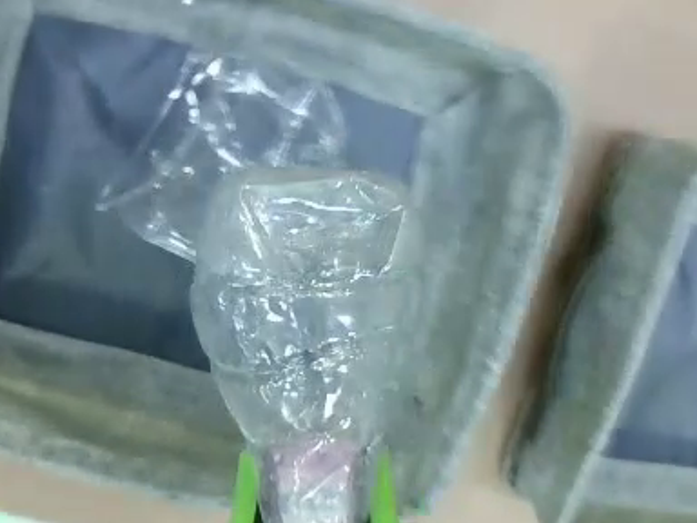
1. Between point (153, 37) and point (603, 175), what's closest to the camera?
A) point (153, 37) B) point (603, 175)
A)
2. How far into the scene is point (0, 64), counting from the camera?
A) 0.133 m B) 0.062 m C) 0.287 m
C)
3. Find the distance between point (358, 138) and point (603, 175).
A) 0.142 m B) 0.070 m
A)
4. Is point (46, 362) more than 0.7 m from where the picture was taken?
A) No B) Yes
A)
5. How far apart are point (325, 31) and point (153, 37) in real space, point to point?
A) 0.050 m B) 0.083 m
B)
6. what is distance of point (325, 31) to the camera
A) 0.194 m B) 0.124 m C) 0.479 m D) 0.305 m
D)
